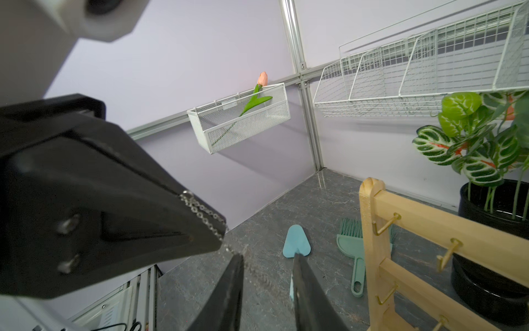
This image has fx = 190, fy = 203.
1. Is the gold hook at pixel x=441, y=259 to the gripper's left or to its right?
right
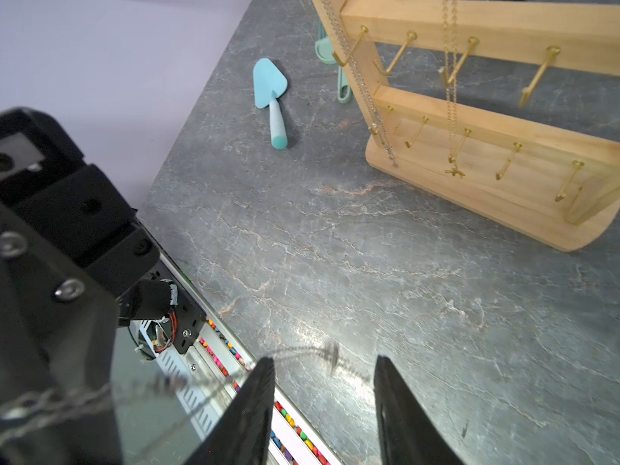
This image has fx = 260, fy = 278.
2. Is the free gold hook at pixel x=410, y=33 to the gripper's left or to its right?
right
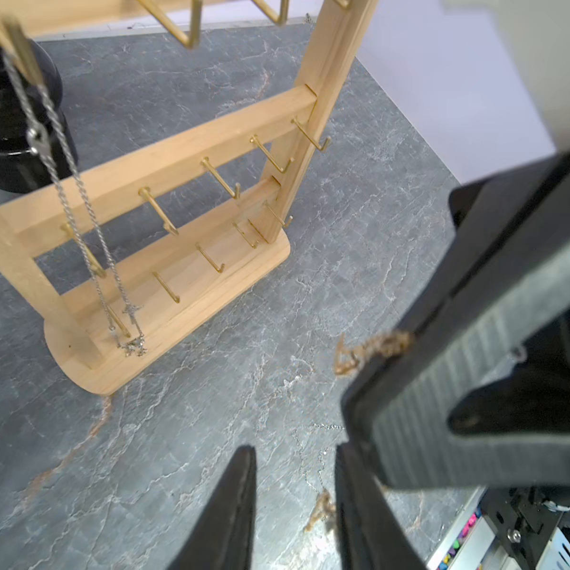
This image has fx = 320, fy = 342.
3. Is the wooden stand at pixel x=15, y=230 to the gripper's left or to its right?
left
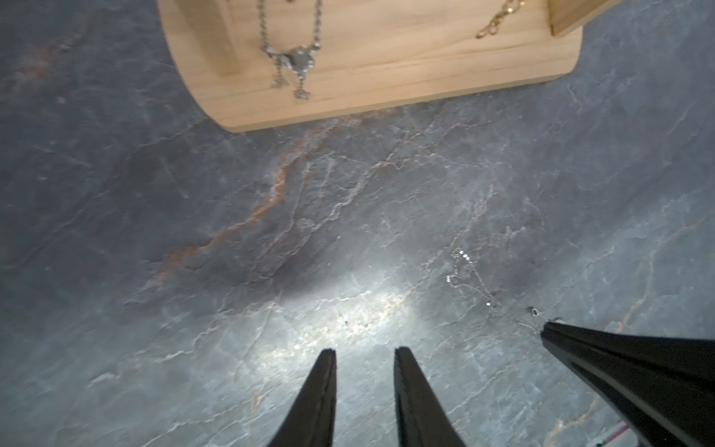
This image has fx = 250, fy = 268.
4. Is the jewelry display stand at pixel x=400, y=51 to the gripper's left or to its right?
right
